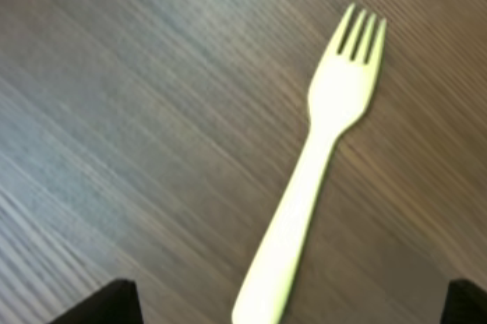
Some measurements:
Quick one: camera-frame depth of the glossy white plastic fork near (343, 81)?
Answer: 0.200 m
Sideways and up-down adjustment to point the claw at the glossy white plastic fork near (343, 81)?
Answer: 0.021 m right and 0.008 m up
